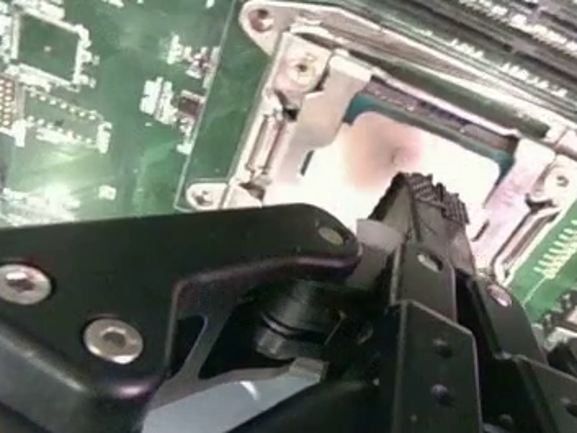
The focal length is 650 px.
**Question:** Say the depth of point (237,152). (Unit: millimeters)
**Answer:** 173

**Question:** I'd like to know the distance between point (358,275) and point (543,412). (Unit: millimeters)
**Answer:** 41

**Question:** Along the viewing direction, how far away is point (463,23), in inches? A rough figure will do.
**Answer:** 6

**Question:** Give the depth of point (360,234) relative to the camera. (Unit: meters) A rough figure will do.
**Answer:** 0.13

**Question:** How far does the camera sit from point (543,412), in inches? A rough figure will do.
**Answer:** 3

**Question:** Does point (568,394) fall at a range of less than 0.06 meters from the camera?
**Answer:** Nope.

